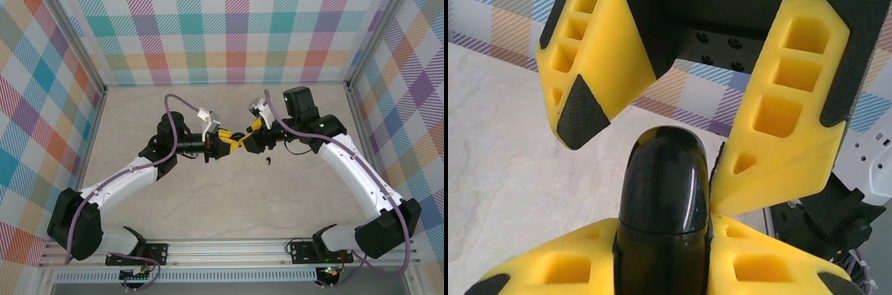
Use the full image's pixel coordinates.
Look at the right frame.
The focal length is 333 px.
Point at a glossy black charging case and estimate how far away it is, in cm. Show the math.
Location: (663, 223)
Opposite edges: (618, 218), (709, 221)
Size in the image = √((709 - 618)² + (221 - 218)²) = 91 px
Actual size ≈ 1.9 cm
Depth = focal length × actual size / size in the image = 333 × 1.9 / 91 = 7.0 cm
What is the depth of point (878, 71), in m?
0.65
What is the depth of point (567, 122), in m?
0.11
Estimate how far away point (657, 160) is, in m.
0.07
